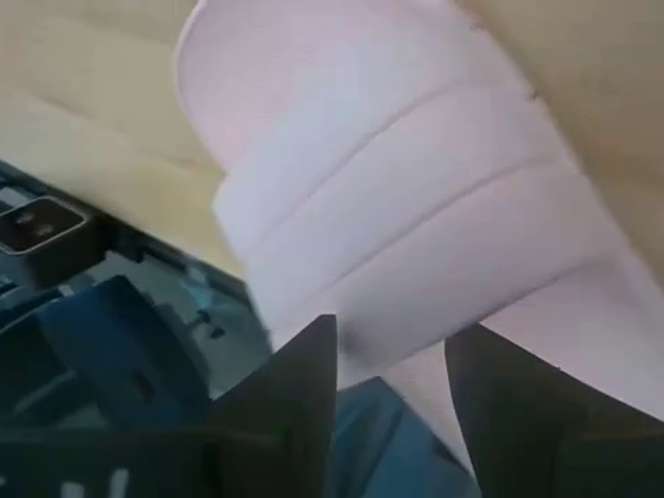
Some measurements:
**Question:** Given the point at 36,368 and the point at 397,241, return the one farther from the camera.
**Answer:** the point at 36,368

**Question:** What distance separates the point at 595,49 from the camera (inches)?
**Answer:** roughly 4.5 inches

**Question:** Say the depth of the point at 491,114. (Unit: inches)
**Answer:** roughly 4.1 inches

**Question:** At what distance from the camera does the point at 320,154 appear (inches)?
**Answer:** roughly 4.6 inches

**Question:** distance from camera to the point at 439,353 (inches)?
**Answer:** roughly 6.0 inches

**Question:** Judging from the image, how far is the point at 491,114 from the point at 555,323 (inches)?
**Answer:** roughly 2.9 inches

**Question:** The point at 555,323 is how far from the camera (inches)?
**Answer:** roughly 5.5 inches

